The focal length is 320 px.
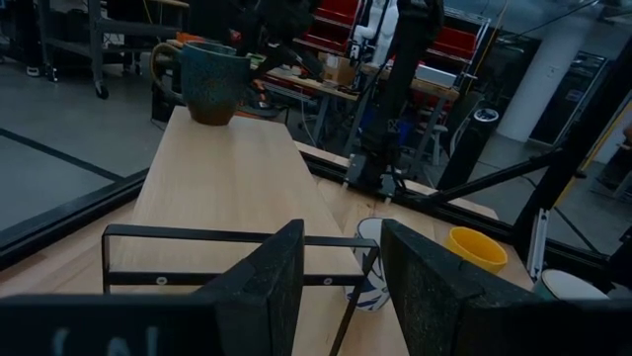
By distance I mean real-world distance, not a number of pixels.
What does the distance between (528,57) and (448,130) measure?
9.132 feet

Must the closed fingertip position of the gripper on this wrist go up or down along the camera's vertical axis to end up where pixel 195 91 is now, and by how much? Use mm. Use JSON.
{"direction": "up", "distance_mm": 150}

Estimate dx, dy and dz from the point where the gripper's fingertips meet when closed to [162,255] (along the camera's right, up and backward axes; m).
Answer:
(-0.128, -0.037, -0.132)

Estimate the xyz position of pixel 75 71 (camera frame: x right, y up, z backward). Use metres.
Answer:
(-2.619, 1.182, -3.418)

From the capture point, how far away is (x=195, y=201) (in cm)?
30.4

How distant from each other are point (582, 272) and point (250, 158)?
78.1cm

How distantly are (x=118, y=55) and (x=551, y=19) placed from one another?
5.633 meters

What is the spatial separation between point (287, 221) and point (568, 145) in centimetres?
63.1

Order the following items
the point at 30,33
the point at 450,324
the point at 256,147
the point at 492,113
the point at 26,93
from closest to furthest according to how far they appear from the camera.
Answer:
the point at 450,324, the point at 256,147, the point at 492,113, the point at 26,93, the point at 30,33

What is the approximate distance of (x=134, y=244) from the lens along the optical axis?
244 millimetres

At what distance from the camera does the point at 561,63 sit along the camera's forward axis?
176.96 inches

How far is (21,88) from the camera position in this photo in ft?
9.373

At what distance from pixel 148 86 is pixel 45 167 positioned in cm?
215.8

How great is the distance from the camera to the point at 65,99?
288.3 cm

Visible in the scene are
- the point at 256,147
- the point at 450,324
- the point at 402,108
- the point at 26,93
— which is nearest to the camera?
the point at 450,324

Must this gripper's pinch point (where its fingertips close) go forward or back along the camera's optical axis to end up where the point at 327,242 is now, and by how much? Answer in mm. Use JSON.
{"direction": "forward", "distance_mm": 145}

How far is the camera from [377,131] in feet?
2.340

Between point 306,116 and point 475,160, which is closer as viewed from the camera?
point 475,160

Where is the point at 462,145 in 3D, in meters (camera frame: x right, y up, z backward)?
(0.816, 0.199, -1.798)

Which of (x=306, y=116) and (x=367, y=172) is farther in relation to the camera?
(x=306, y=116)

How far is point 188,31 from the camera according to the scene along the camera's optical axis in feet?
11.338

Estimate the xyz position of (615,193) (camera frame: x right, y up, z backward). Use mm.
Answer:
(4268, -174, -4536)

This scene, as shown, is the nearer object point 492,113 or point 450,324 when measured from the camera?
point 450,324

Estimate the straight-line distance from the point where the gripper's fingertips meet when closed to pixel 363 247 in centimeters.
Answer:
16.0

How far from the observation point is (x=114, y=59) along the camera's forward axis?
355.8 centimetres

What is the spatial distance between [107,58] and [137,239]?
13.679 ft

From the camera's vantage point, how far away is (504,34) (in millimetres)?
4486
